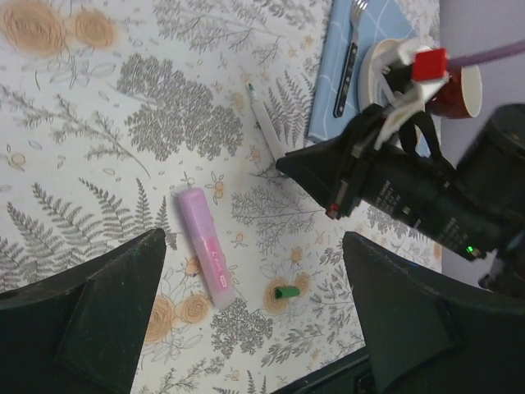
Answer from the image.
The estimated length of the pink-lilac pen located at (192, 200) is 0.116 m.
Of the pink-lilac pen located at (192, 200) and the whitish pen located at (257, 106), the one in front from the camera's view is the pink-lilac pen.
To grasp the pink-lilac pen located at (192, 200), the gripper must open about 0.022 m.
